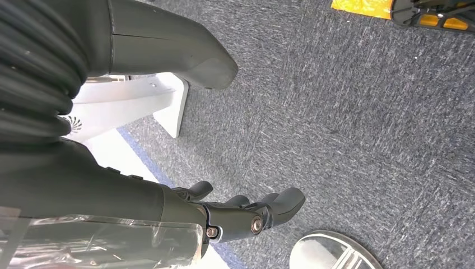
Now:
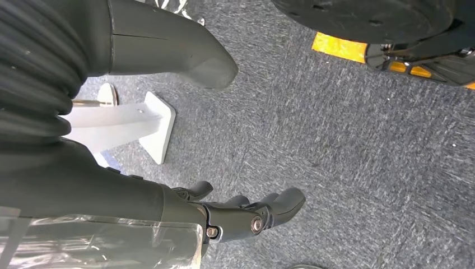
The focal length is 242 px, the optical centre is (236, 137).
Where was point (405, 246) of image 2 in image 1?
[427, 210]
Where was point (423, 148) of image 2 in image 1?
[453, 109]
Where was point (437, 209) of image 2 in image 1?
[464, 172]
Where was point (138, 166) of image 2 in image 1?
[153, 141]
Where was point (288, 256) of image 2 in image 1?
[306, 223]
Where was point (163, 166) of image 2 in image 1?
[178, 140]
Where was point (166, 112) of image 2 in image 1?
[178, 85]
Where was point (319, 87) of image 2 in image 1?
[338, 49]
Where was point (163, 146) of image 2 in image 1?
[178, 120]
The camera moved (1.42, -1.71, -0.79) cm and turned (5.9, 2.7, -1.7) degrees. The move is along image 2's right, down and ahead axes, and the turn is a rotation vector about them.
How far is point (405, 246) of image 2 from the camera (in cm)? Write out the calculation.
In image 1: (427, 210)
Lens distortion: small
Without the rotation = (427, 210) rotated by (-5.9, -2.7, 1.7) degrees = (413, 241)
Disparity in x = 413 − 405 = 8 px, too small to triangulate
Depth ≈ 56.9 cm
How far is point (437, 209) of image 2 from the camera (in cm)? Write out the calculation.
In image 1: (464, 172)
Lens distortion: small
Without the rotation = (464, 172) rotated by (-5.9, -2.7, 1.7) degrees = (446, 202)
Disparity in x = 446 − 437 = 9 px, too small to triangulate
Depth ≈ 52.7 cm
